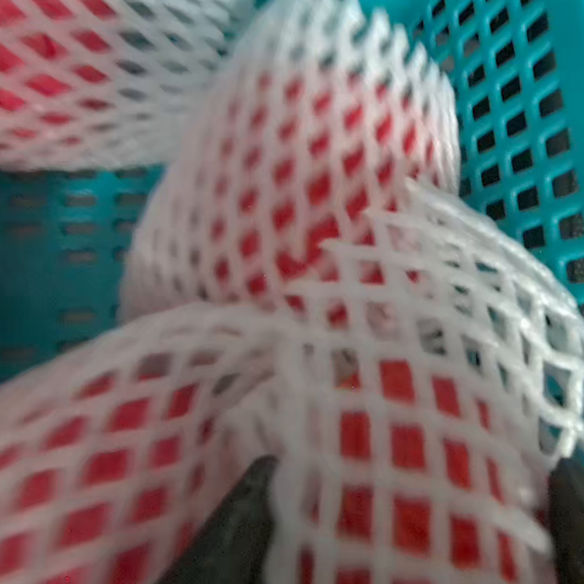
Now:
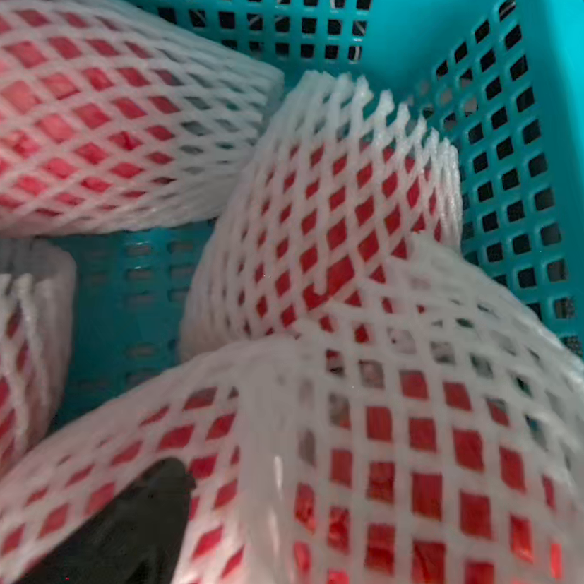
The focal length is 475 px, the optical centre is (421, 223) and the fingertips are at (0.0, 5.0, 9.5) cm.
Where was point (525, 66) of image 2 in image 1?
out of view
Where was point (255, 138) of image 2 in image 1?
[215, 61]
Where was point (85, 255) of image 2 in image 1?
[13, 202]
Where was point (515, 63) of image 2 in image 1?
out of view
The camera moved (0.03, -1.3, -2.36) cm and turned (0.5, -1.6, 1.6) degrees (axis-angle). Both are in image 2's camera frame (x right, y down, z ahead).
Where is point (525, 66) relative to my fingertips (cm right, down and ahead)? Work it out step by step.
In image 1: out of view, so can't triangulate
Depth by eye ~ 15.3 cm
Right of the camera ~ 3.4 cm
Down from the camera ~ -4.7 cm
From the fingertips = (right, down, depth) - fingertips = (3.4, -4.7, 15.3) - (0.0, 5.0, 9.5) = (3.4, -9.7, 5.8) cm
Between the fingers? no
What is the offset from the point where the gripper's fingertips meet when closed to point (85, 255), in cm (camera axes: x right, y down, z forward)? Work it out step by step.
In image 1: (13, 202)
Lens distortion: small
Corrected for the turn = (13, 202) rotated by (-0.5, 1.6, -1.6) degrees = (35, 218)
Disparity in x = 35 - 85 = -50 px
Pixels from centre = 35 - 421 = -386 px
Depth = (focal length * move right - pixels from centre * move ahead) / disparity = (475 * 0.03 - (-386) * (-2.36)) / (-50) = (14.25 - 910.96) / (-50) = -896.71 / (-50) = 17.9 cm
Right of the camera = (x - centre x) * depth / focal length = (85 - 421) * 17.9 / 475 = -12.7 cm
Down from the camera = (y - centre y) * depth / focal length = (255 - 223) * 17.9 / 475 = 1.2 cm
From the fingertips = (right, down, depth) - fingertips = (-12.7, 1.2, 17.9) - (0.0, 5.0, 9.5) = (-12.7, -3.8, 8.4) cm
Between the fingers? no
